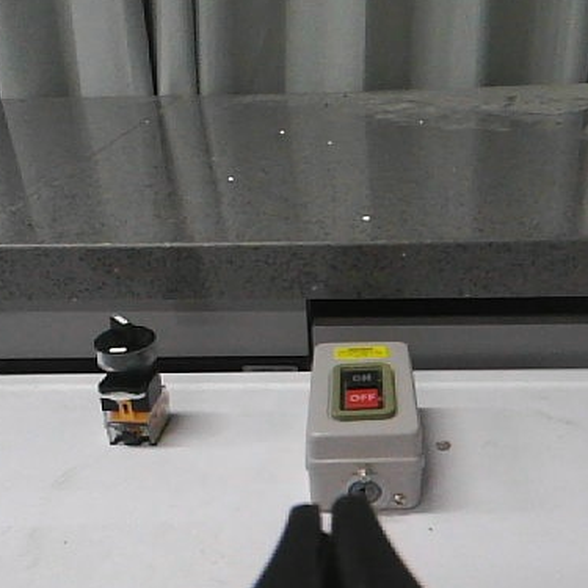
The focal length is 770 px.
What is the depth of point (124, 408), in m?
0.45
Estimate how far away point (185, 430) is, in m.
0.47
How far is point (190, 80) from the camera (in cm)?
105.7
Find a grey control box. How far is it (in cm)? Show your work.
Position in the image: (364, 425)
Edge pixels: (308, 425), (421, 425)
Size in the image = 421 − 308 = 113 px
Real size ≈ 5.6 cm
Depth = focal length × real size ÷ size in the image = 770 × 5.6 ÷ 113 = 38.2 cm
